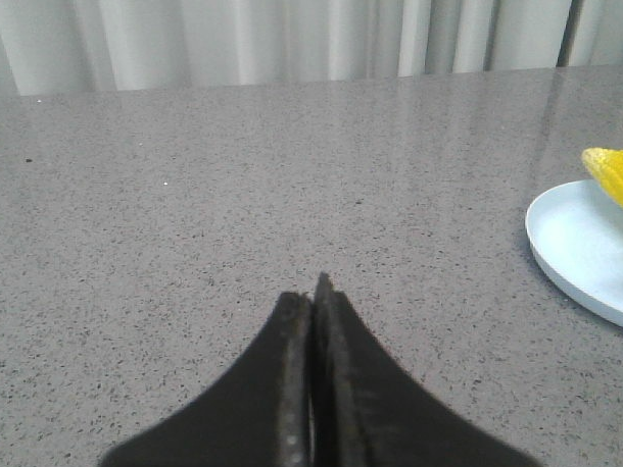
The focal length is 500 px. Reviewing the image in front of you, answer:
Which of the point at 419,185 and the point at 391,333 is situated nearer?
the point at 391,333

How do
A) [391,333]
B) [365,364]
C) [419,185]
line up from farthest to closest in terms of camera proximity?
[419,185]
[391,333]
[365,364]

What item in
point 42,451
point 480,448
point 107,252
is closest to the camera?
point 480,448

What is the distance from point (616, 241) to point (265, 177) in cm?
30.7

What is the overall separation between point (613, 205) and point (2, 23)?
0.735 m

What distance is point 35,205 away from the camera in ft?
1.511

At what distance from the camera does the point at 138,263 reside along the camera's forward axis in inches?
15.27

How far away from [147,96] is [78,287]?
1.308ft

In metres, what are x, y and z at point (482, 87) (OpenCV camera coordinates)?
(0.238, -0.204, 0.692)

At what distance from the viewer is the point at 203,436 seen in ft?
0.212

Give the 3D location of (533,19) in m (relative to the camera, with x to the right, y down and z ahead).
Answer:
(0.326, -0.314, 0.726)

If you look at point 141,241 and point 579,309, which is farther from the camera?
point 141,241

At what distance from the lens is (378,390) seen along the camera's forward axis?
0.257ft

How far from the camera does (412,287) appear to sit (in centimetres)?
35.8

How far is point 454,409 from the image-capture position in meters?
0.279

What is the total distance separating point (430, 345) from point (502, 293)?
7.5 centimetres

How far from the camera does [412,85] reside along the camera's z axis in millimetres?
710

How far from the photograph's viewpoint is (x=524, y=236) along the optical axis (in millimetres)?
405

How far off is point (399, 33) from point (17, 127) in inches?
20.50

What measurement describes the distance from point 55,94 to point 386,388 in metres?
0.754

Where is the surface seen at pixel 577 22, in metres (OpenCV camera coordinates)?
(0.395, -0.313, 0.735)

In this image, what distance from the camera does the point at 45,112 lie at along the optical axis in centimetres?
64.2

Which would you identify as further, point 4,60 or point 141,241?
point 4,60
